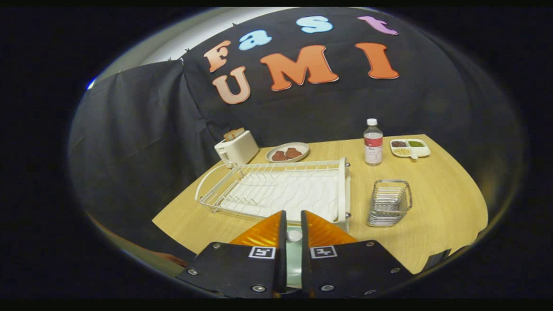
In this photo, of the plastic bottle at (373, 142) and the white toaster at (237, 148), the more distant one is the white toaster.
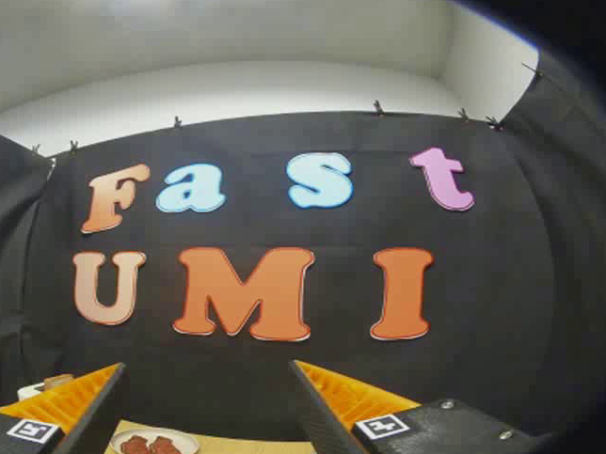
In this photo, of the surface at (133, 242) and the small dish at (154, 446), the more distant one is the surface at (133, 242).
